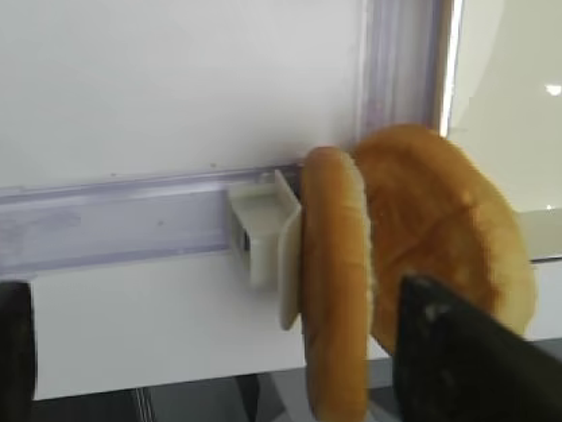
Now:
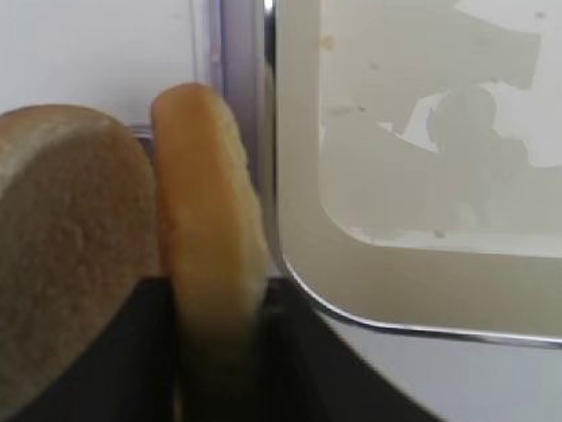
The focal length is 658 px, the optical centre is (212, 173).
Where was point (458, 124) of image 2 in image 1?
[514, 132]
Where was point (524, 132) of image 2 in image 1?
[549, 132]
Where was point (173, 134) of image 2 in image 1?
[438, 153]
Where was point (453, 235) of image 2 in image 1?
[509, 201]
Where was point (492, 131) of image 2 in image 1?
[532, 134]
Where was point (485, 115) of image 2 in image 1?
[529, 125]
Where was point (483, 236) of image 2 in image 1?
[525, 199]
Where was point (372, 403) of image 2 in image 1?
on the gripper
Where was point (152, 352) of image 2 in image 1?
on the gripper
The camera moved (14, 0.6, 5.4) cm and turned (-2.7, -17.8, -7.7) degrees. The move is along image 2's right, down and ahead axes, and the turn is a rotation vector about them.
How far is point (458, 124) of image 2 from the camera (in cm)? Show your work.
In image 1: (514, 132)
Lens distortion: small
Without the rotation = (514, 132) rotated by (2.7, 17.8, 7.7) degrees = (821, 154)
Parallax in x = 821 − 458 = 363 px
Pixels from centre = 821 − 212 = 609 px
Depth = (focal length × move right − pixels from centre × move ahead) / parallax = (658 × 14 − 609 × 5.4) / 363 = (9212 − 3288.6) / 363 = 5923.4 / 363 = 16.3 cm
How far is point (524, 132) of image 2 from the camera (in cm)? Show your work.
In image 1: (549, 132)
Lens distortion: small
Without the rotation = (549, 132) rotated by (2.7, 17.8, 7.7) degrees = (875, 160)
Parallax in x = 875 − 524 = 351 px
Pixels from centre = 875 − 212 = 663 px
Depth = (focal length × move right − pixels from centre × move ahead) / parallax = (658 × 14 − 663 × 5.4) / 351 = (9212 − 3580.2) / 351 = 5631.8 / 351 = 16.0 cm
